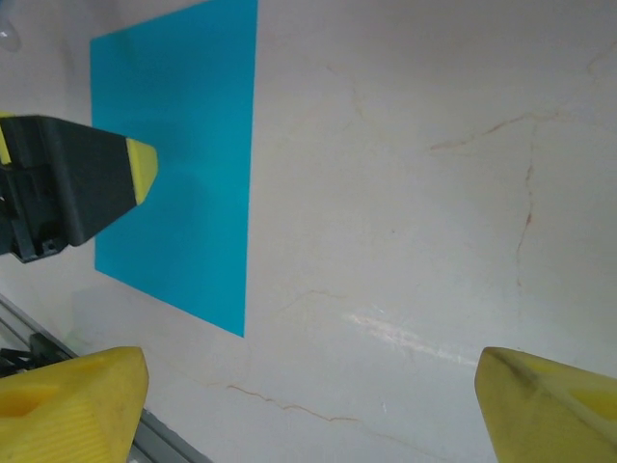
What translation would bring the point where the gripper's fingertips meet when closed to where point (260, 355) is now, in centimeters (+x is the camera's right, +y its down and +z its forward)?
(-2.8, 3.9, 12.8)

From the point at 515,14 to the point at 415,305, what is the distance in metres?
0.113

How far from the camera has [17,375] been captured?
0.076 m

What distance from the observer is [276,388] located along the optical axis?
0.710 feet

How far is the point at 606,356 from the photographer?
0.122m

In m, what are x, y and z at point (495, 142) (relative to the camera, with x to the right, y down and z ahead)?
(0.068, -0.032, 0.135)

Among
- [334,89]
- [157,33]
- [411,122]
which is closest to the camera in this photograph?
[411,122]

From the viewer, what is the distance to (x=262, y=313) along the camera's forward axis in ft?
0.712

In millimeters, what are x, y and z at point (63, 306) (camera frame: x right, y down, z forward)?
(-263, 81, 405)

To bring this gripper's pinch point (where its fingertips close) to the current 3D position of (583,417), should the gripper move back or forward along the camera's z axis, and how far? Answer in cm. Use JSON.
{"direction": "back", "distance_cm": 3.3}

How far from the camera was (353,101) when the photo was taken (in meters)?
0.169

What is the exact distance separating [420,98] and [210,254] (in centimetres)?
15.5

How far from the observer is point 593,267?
12.2 cm

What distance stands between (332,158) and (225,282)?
10.6 centimetres

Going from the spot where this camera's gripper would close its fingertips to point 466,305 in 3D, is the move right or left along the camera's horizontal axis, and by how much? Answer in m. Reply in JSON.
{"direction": "right", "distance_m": 0.061}

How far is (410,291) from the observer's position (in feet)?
0.528

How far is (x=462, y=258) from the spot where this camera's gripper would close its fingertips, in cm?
8.2

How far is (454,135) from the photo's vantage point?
0.144m

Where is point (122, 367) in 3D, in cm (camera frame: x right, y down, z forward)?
(-4.1, 3.1, 8.4)

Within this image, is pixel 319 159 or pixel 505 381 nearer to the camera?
pixel 505 381

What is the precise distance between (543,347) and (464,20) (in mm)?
121

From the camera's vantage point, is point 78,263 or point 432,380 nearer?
point 432,380

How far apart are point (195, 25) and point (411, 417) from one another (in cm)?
24.4

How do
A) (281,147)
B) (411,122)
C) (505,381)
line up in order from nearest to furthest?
(505,381) → (411,122) → (281,147)

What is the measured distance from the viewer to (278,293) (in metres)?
0.208

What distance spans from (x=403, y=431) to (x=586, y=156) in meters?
0.132

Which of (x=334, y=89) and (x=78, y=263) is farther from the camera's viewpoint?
(x=78, y=263)
